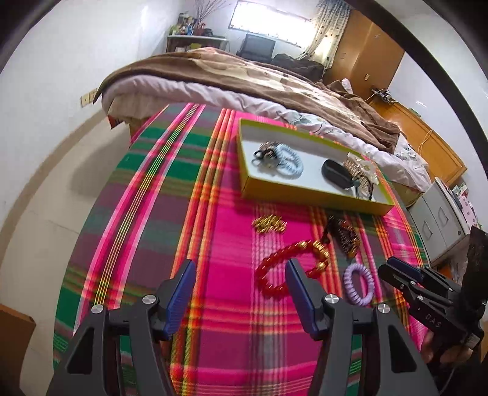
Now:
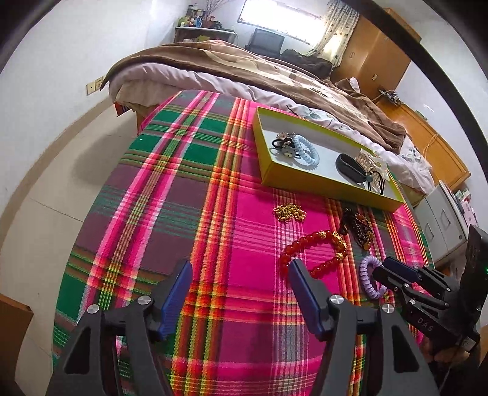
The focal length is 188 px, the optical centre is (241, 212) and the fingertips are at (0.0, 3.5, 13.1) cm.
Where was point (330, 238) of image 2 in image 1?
[312, 248]
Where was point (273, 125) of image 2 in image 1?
[257, 135]
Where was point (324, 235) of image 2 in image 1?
[303, 245]
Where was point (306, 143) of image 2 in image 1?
[290, 151]
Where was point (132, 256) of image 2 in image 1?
[119, 271]
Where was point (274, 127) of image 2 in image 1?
[258, 137]
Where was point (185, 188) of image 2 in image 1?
[168, 205]
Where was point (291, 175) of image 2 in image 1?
[272, 187]
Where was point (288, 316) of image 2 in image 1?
[265, 326]
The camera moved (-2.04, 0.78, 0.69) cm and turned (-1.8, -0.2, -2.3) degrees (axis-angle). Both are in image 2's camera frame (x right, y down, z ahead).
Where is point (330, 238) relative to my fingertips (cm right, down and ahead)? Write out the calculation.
In image 1: (312, 248)
Lens distortion: too large to triangulate
Estimated depth ≈ 18.7 cm
Right of the camera ≈ 9.7 cm
Down from the camera ≈ 2.8 cm
From the fingertips = (right, down, depth) - fingertips = (9.7, 2.8, 18.7) - (0.0, 3.5, 13.1) = (9.7, -0.7, 5.6) cm
If I closed now, would that point be between the fingertips? no
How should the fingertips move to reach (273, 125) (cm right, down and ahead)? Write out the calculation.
In image 1: (257, 135)
Lens distortion: too large to triangulate
Estimated depth ≈ 29.0 cm
Right of the camera ≈ 5.3 cm
Down from the camera ≈ -14.8 cm
From the fingertips = (right, down, depth) - fingertips = (5.3, -14.8, 29.0) - (0.0, 3.5, 13.1) = (5.3, -18.3, 15.9) cm
If I closed now, would that point be between the fingertips? no
